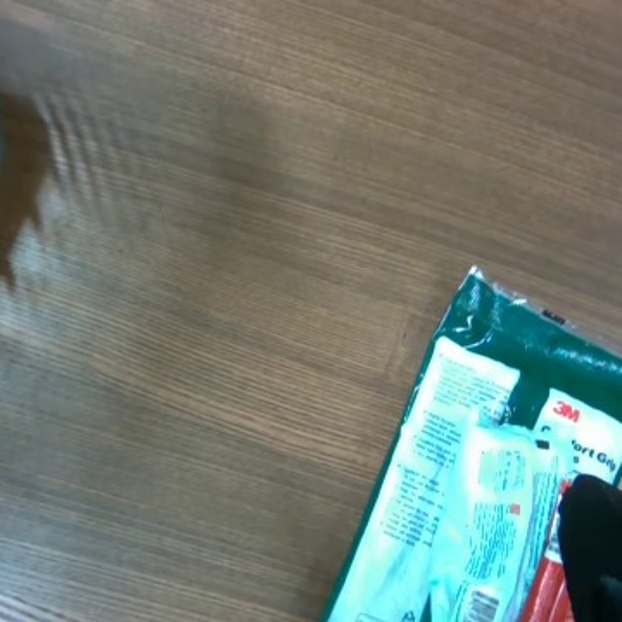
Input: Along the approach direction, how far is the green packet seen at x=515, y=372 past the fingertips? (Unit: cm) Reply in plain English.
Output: Ignoring sideways offset, the green packet seen at x=515, y=372 is ahead of the fingertips along the gripper's axis by 20.5 centimeters.
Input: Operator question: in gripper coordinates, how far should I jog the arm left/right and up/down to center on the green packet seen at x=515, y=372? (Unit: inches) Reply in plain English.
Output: To center the green packet seen at x=515, y=372 on the tool axis, the gripper moves 5.6 inches to the right and 4.0 inches down.
